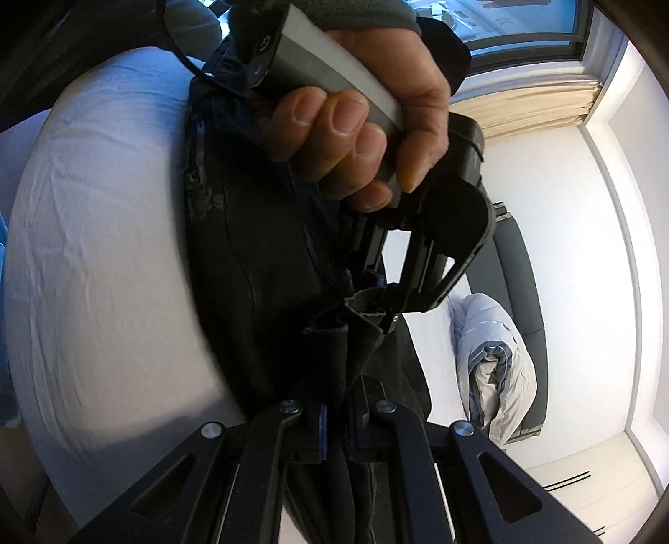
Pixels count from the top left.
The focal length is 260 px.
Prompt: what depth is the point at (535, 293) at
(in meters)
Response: Maybe 1.640 meters.

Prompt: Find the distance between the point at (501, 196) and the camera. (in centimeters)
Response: Its depth is about 176.1 centimeters.

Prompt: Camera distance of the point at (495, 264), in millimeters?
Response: About 1803 millimeters.

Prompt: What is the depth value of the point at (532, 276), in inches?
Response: Roughly 64.8 inches.

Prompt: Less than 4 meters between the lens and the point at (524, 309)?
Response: Yes.

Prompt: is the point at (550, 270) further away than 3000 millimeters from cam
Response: No.

